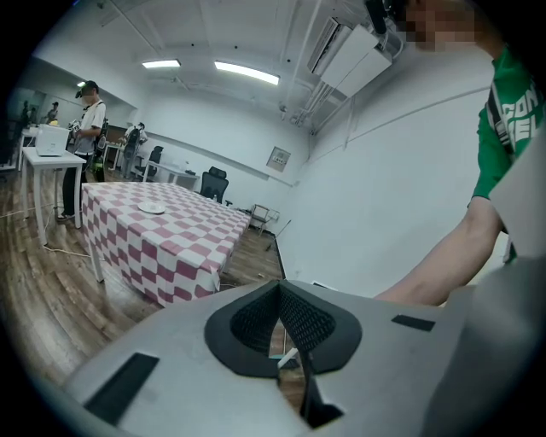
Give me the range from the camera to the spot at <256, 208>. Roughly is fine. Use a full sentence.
The spot at <256, 208> appears at a camera distance of 325 cm.
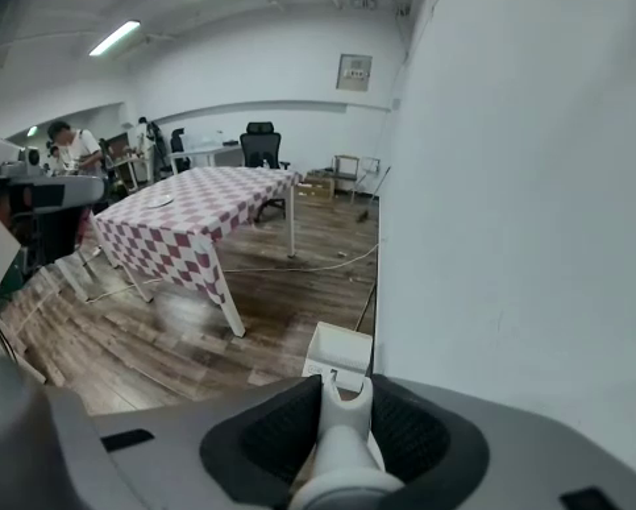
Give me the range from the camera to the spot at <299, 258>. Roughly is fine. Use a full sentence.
The spot at <299, 258> appears at a camera distance of 184 cm.
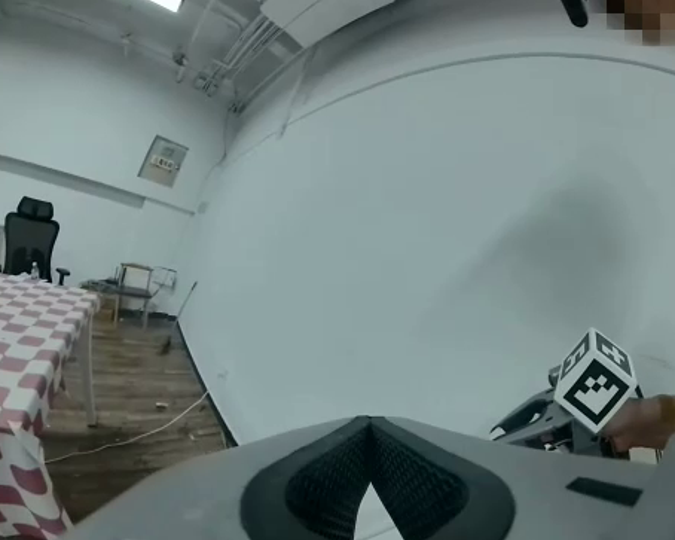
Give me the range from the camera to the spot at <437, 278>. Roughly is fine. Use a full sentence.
The spot at <437, 278> appears at a camera distance of 56 cm.
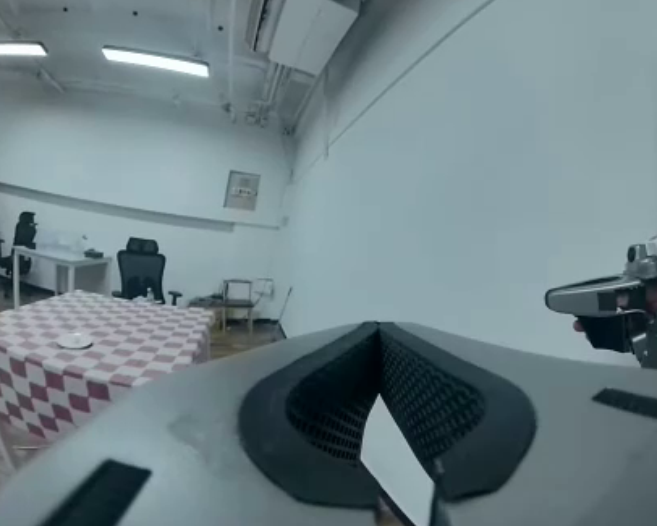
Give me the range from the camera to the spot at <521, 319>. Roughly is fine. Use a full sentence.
The spot at <521, 319> appears at a camera distance of 50 cm.
